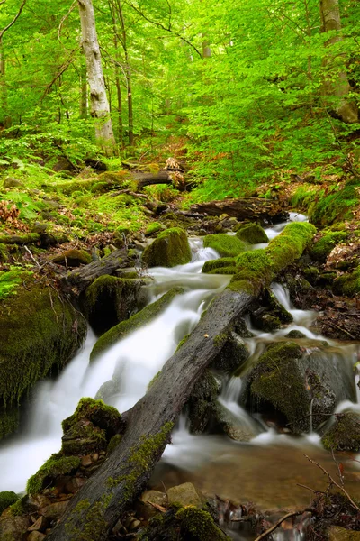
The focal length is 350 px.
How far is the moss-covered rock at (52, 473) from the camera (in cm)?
250.5
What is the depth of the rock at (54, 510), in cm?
226.8
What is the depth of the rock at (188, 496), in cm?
235.0
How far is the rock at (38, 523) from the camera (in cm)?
218.6
